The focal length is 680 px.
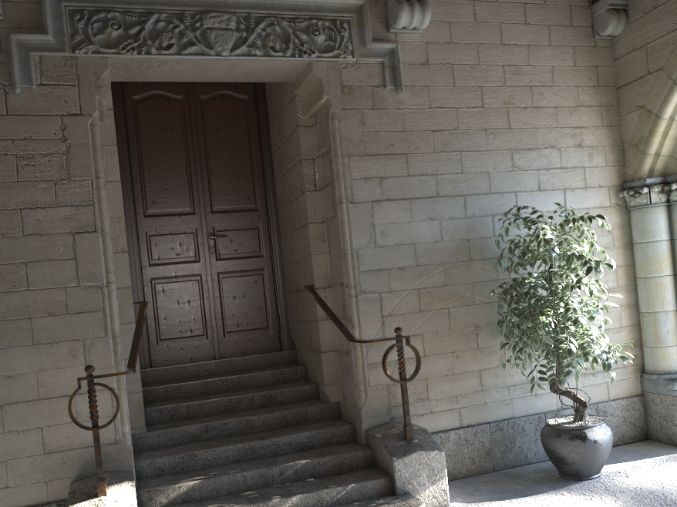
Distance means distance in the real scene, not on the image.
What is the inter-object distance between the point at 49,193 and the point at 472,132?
2454 mm

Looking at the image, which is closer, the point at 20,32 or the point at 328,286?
the point at 20,32

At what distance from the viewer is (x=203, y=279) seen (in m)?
4.87

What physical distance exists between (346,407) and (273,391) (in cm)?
53

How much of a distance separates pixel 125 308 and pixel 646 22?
3.65 meters

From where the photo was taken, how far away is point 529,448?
166 inches

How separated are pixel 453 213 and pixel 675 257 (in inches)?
60.2

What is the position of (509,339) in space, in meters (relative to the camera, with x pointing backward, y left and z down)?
(-3.88, -0.98, 0.49)

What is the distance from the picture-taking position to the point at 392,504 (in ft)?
11.0

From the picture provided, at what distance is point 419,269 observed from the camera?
4.09 meters

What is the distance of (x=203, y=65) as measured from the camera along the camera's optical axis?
390cm

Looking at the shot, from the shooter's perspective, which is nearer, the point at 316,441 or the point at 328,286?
the point at 316,441

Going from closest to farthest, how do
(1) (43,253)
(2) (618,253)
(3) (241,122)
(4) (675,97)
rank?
(1) (43,253), (4) (675,97), (2) (618,253), (3) (241,122)

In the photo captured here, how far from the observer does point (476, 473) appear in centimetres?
409

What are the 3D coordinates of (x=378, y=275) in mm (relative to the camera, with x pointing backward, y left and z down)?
(-4011, -239, 130)

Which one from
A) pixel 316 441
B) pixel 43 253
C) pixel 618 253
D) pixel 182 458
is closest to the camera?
pixel 43 253

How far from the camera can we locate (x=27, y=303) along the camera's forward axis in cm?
342

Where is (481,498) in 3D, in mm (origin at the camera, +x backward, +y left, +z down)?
(-3661, -785, 1342)

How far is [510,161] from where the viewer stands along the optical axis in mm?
4347

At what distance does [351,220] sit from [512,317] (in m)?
1.07

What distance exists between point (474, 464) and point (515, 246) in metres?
1.35

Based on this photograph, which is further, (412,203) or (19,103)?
(412,203)

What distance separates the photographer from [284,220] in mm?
4875
